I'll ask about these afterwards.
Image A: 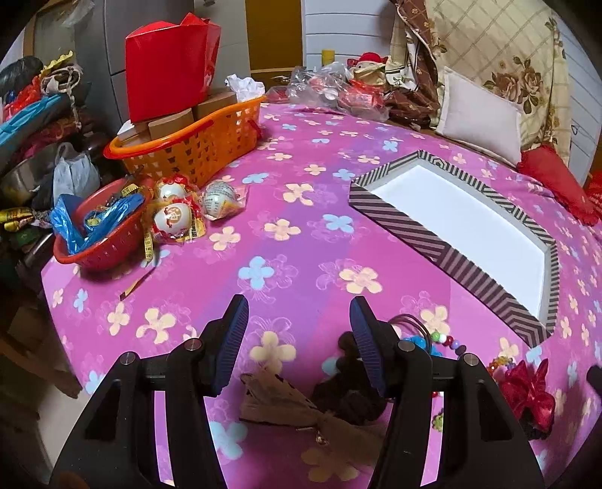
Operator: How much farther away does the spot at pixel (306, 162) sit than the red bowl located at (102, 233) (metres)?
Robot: 0.228 m
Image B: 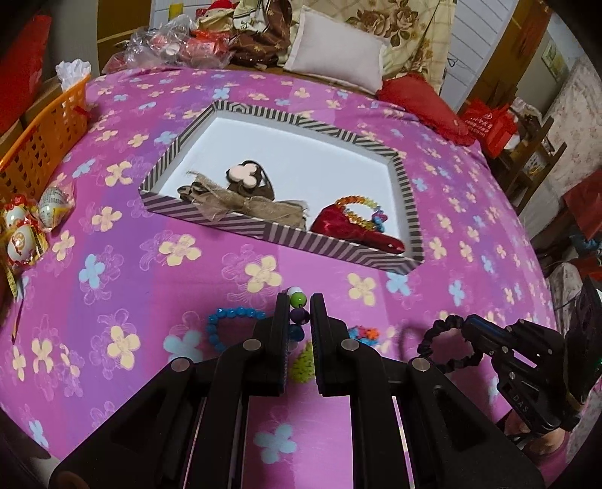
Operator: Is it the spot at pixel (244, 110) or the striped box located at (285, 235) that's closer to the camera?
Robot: The striped box located at (285, 235)
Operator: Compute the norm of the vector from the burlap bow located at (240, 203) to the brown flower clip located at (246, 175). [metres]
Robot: 0.051 m
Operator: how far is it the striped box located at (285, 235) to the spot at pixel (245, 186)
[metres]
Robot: 0.073 m
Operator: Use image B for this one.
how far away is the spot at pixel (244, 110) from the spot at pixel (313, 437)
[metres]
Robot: 0.451 m
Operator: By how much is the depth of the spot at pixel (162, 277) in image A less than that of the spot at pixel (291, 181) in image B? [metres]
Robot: 0.061 m
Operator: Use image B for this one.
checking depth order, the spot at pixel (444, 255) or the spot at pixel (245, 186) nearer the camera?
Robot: The spot at pixel (245, 186)
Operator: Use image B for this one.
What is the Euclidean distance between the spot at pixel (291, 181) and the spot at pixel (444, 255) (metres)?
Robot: 0.261 m
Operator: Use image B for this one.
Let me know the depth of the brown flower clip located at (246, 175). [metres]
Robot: 0.252 m
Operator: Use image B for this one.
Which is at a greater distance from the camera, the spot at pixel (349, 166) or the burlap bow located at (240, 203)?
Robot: The spot at pixel (349, 166)
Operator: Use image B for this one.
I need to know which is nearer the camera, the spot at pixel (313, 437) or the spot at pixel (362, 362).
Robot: The spot at pixel (362, 362)
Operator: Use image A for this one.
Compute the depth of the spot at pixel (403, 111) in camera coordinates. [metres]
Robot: 0.702 m
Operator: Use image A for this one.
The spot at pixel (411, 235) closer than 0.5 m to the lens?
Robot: Yes
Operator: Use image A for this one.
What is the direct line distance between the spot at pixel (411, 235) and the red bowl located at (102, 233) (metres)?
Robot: 0.360 m
